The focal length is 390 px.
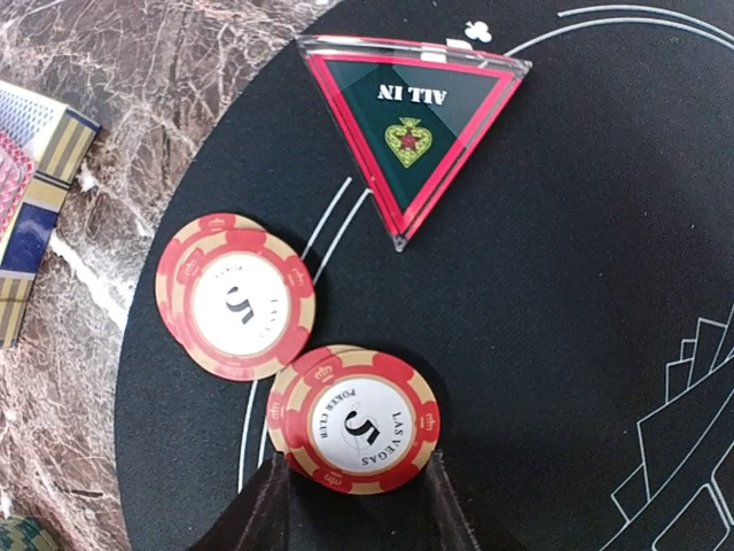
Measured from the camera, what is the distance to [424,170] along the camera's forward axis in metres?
0.101

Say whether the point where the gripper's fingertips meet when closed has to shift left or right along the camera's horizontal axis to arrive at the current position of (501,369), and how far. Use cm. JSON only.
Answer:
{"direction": "right", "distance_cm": 3.9}

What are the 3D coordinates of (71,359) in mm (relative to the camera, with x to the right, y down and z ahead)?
(-97, 29, 108)

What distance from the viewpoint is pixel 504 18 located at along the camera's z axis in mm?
107

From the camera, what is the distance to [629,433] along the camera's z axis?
0.097 metres

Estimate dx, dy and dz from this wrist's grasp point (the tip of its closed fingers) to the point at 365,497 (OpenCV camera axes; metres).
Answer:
(0.002, 0.011, 0.006)

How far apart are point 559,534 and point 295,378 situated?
0.099m

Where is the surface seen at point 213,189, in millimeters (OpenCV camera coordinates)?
(-41, -25, 107)

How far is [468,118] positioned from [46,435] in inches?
7.09

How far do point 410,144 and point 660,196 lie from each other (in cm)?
8.7

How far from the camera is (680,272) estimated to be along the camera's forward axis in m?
0.100

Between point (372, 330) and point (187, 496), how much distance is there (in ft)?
0.258

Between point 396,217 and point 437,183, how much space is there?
0.57 inches

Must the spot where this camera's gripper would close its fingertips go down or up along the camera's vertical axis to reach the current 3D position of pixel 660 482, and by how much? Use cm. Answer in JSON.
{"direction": "down", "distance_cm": 2.0}

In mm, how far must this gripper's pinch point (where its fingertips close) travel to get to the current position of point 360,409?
19

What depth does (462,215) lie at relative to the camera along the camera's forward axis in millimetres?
103

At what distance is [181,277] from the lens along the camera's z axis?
101 millimetres

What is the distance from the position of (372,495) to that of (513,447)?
4.2 centimetres

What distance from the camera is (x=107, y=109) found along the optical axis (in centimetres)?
11.3

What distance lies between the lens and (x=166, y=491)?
0.102 m

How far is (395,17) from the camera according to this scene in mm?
108

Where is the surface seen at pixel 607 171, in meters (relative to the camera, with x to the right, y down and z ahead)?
(0.078, -0.033, 0.103)
